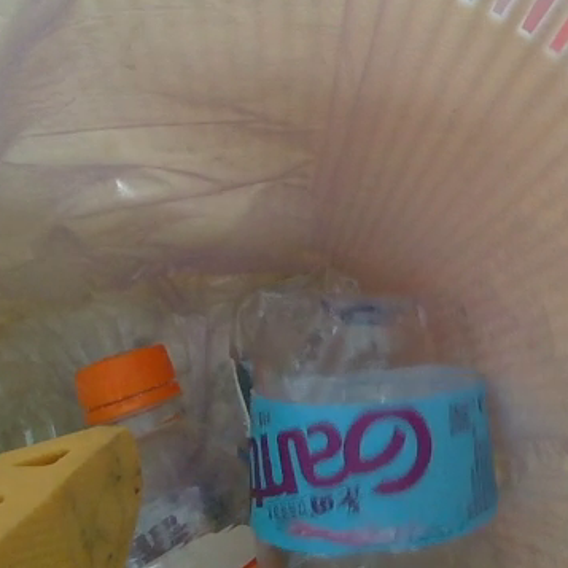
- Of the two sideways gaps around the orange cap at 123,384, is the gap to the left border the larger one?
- No.
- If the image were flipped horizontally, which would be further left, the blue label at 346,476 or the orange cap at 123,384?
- The blue label.
